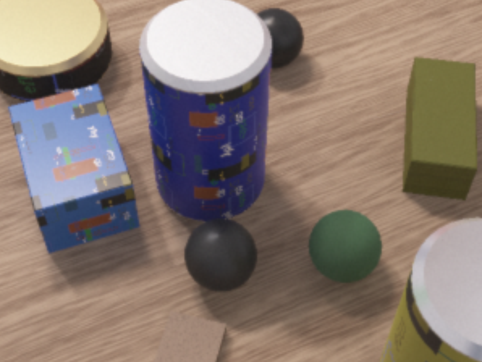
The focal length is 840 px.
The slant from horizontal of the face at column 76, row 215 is 90°.
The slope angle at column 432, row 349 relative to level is 90°.
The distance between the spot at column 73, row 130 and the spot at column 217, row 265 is 5in.
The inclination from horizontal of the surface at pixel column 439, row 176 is 90°.
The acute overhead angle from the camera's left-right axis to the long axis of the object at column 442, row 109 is 81°.
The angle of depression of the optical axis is 55°.
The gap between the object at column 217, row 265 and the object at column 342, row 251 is 1in.
